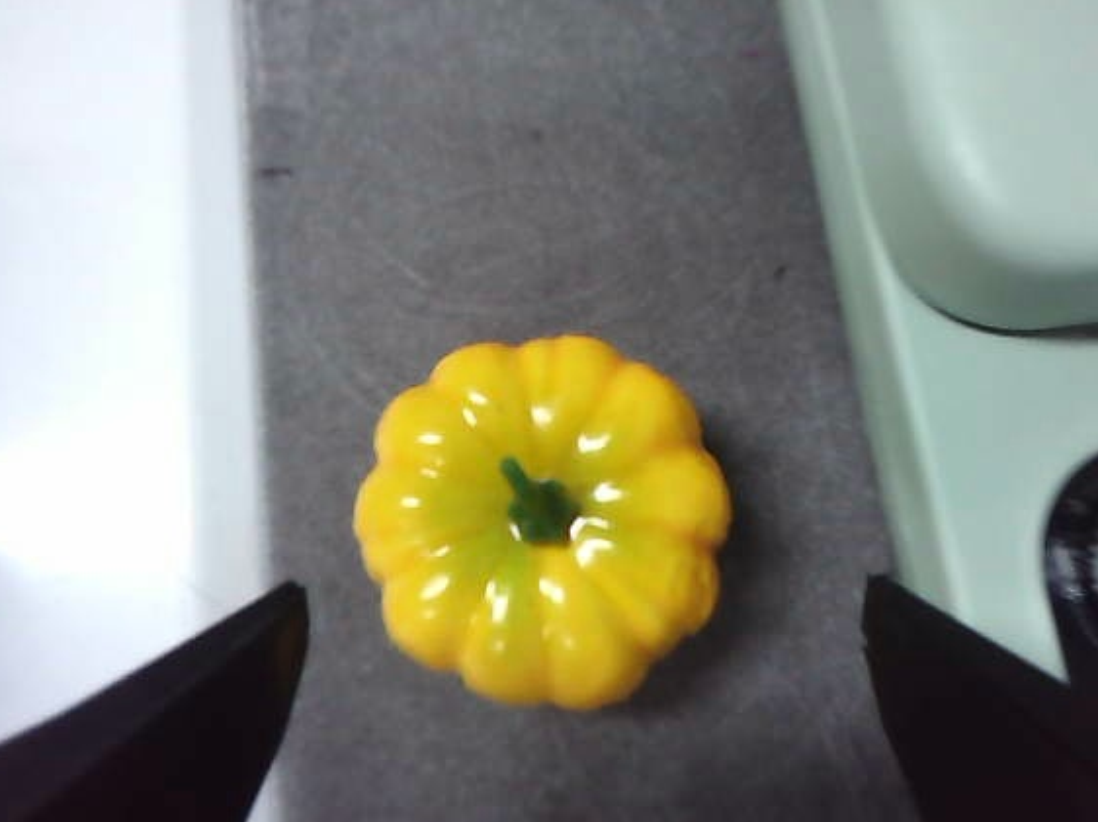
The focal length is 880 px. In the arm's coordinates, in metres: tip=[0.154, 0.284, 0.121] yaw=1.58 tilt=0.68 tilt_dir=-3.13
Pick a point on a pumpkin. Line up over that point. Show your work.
Pumpkin: pixel (542, 520)
Where the gripper would land: (588, 628)
Error right in the picture ~ -0.009 m
Error up in the picture ~ 0.019 m
Picture right, in the arm's axes = (cos(yaw), sin(yaw)) = (cos(1.58), sin(1.58)) = (-0.009, 1.000)
Picture up, in the arm's axes = (-sin(yaw), cos(yaw)) = (-1.000, -0.009)
Move = error right * picture right + error up * picture up = -0.009 * (-0.009, 1.000) + 0.019 * (-1.000, -0.009) = (-0.019, -0.009) m
New position = tip + move = (0.154, 0.284) + (-0.019, -0.009) = (0.135, 0.275) m
Distance to move = sqrt((-0.019)**2 + (-0.009)**2) = 0.021 m
Lined up before the move (within 0.02 m)? 0.021 >= 0.02, so no
